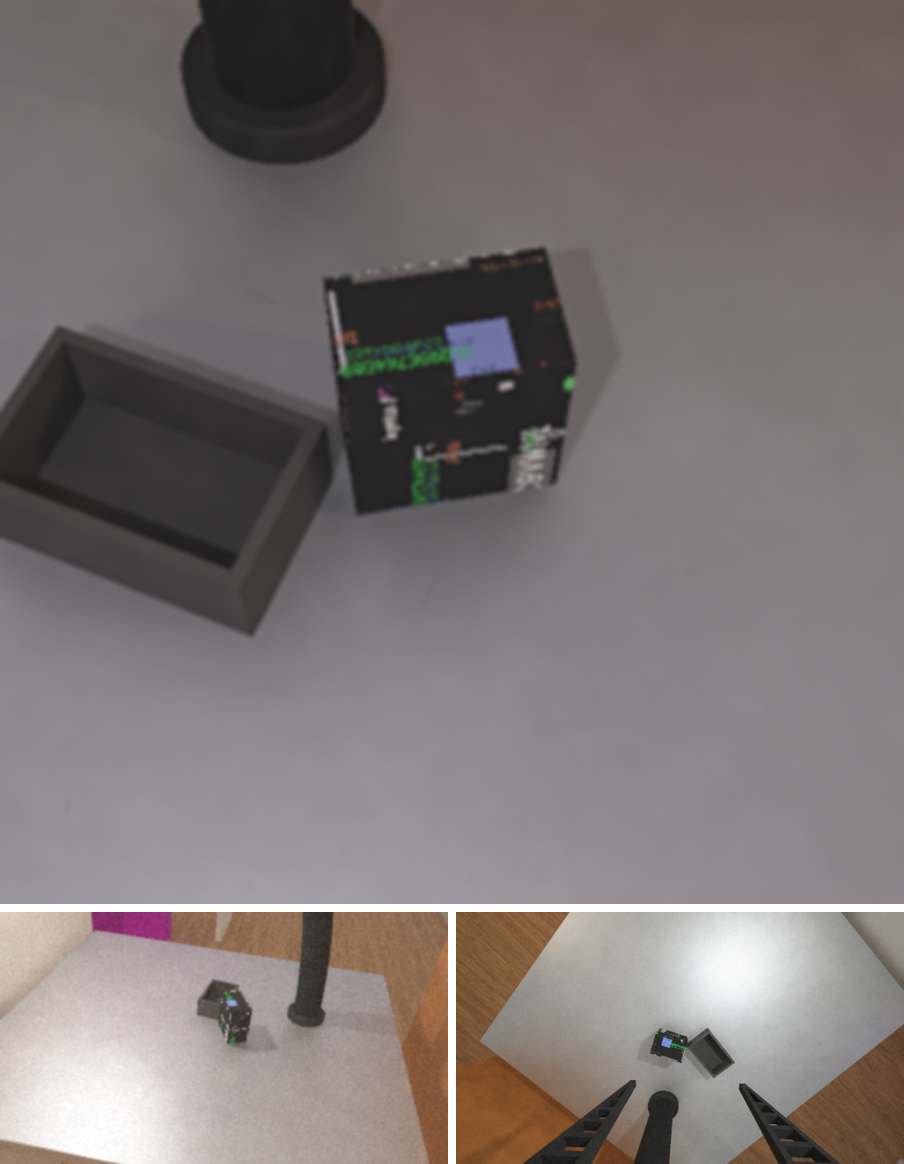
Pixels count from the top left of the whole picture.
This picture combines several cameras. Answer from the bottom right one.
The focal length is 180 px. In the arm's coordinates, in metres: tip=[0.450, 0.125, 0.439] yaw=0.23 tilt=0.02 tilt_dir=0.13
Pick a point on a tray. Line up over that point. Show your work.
Tray: at (710, 1053)
Spot straight below the gripper: (685, 1020)
Error right in the picture ≈ 0.069 m
Error up in the picture ≈ -0.088 m
Picture right, in the arm's axes = (cos(yaw), sin(yaw)) = (cos(0.23), sin(0.23)) = (0.974, 0.228)
Picture up, in the arm's axes = (-sin(yaw), cos(yaw)) = (-0.228, 0.974)
Move = error right · picture right + error up · picture up = 0.069 · (0.974, 0.228) + (-0.088) · (-0.228, 0.974) = (0.087, -0.070) m
Target = tip + move = (0.450, 0.125) + (0.087, -0.070) = (0.537, 0.055) m
Distance to move = √(0.087² + (-0.070)²) = 0.112 m
Already lined up (within 0.02 m)? 0.112 ≥ 0.02, so no
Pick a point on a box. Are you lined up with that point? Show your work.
Box: at (669, 1045)
Spot straight below the gripper: (685, 1020)
Error right in the picture ≈ -0.035 m
Error up in the picture ≈ -0.046 m
Picture right, in the arm's axes = (cos(yaw), sin(yaw)) = (cos(0.23), sin(0.23)) = (0.974, 0.228)
Picture up, in the arm's axes = (-sin(yaw), cos(yaw)) = (-0.228, 0.974)
Move = error right · picture right + error up · picture up = -0.035 · (0.974, 0.228) + (-0.046) · (-0.228, 0.974) = (-0.024, -0.053) m
Target = tip + move = (0.450, 0.125) + (-0.024, -0.053) = (0.426, 0.072) m
Distance to move = √((-0.024)² + (-0.053)²) = 0.058 m
Lined up (within 0.02 m)? 0.058 ≥ 0.02, so no
